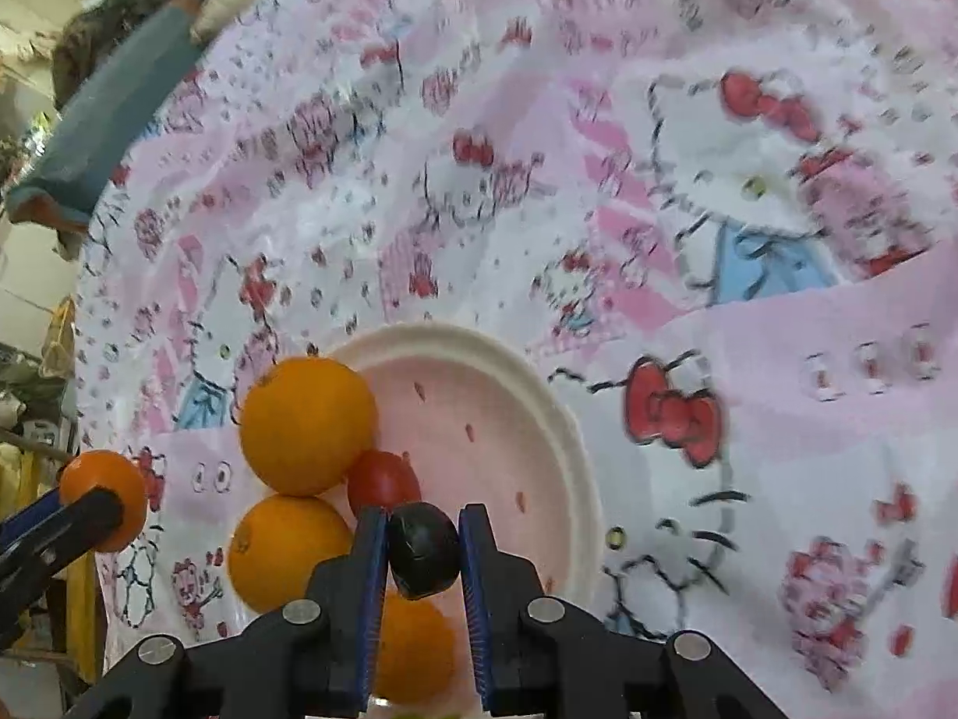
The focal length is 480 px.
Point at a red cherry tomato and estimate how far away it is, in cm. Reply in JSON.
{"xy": [381, 479], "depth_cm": 19.8}
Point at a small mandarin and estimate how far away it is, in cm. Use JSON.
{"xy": [415, 648], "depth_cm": 15.9}
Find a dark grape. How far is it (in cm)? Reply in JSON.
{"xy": [421, 550], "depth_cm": 11.3}
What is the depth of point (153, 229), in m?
0.400
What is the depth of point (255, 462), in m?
0.206
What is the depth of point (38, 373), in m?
1.690
